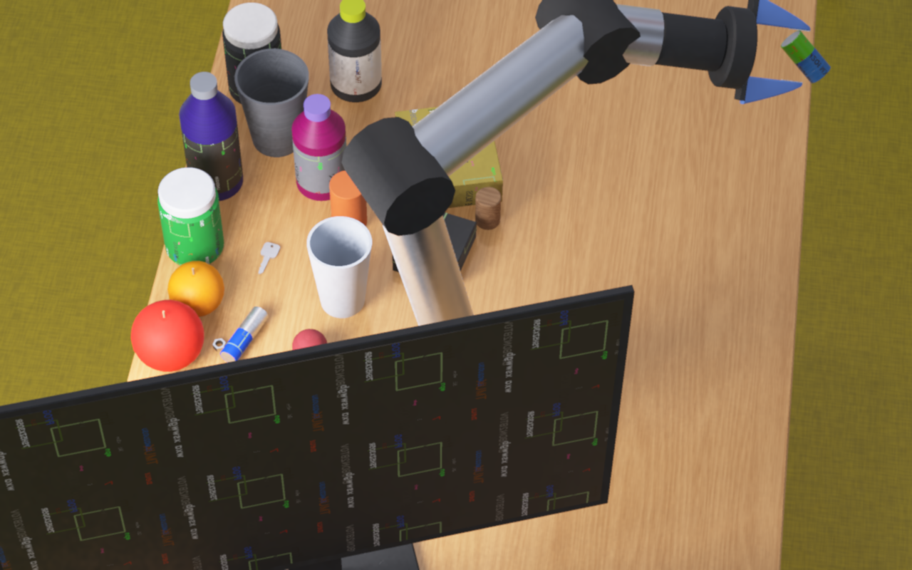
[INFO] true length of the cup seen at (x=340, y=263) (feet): 0.4
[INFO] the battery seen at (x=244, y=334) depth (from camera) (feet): 8.1
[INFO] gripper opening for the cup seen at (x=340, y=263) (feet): 0.2
